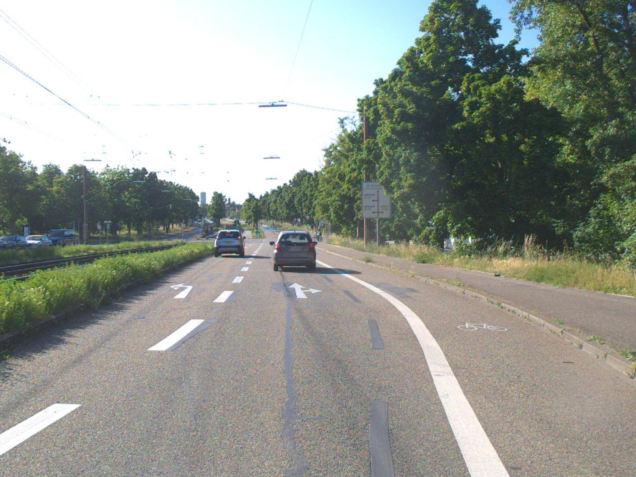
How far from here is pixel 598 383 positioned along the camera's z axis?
7.32 metres

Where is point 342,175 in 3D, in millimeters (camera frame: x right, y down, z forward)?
(2394, -5918, 67837)

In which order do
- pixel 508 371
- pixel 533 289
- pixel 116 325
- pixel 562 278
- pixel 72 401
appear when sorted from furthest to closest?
pixel 562 278 → pixel 533 289 → pixel 116 325 → pixel 508 371 → pixel 72 401

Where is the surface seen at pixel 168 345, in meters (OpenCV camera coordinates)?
(-2.04, 1.39, 9.41)

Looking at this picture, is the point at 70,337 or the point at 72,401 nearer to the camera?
the point at 72,401

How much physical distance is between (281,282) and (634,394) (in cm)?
1396

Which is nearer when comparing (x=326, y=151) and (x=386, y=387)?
(x=386, y=387)

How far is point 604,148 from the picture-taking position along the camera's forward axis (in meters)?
33.7

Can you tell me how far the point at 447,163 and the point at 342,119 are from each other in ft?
148

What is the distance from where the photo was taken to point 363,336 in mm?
10283

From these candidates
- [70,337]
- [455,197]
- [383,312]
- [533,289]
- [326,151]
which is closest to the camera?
[70,337]

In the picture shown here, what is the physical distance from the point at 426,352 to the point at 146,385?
12.0ft

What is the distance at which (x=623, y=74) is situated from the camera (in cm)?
3543

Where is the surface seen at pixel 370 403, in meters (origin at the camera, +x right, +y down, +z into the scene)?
(0.48, 1.43, 6.33)

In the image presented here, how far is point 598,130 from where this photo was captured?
32992 millimetres

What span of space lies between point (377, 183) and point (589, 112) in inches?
620

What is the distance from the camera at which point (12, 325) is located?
9628mm

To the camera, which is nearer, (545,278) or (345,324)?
(345,324)

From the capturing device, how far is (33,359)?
8.48m

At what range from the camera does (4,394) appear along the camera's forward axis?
6600 mm

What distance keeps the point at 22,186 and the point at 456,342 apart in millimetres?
67499

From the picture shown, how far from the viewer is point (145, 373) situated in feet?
25.1

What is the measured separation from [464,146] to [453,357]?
23.4 metres
